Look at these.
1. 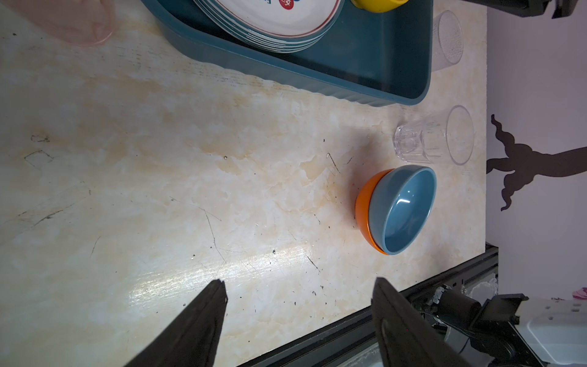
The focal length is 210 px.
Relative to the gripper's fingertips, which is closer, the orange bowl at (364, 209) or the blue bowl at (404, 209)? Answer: orange bowl
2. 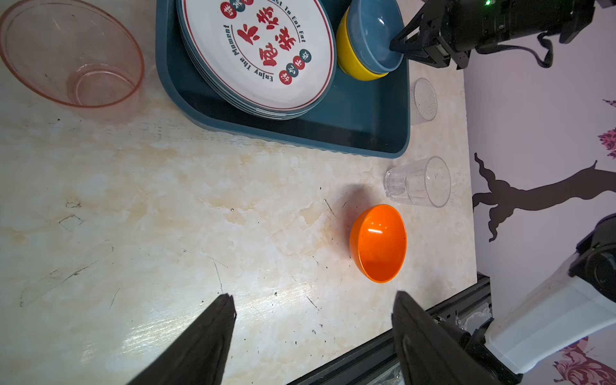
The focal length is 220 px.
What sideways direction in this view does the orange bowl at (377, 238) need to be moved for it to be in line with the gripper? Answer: left
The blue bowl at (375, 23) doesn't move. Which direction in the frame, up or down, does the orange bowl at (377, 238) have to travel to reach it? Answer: up
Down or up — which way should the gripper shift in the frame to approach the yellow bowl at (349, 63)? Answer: up
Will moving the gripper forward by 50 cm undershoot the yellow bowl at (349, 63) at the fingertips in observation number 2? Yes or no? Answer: No
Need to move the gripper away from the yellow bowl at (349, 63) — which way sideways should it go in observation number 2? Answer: left
